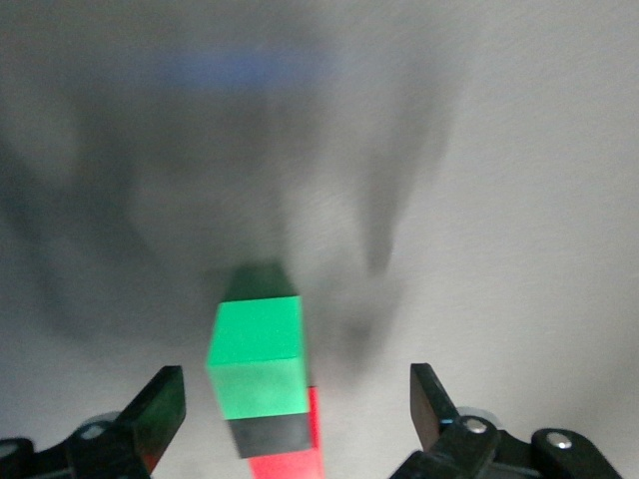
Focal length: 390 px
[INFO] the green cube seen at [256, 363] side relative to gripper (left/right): left
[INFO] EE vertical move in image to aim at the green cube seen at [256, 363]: up
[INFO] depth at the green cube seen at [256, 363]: 13.9 cm
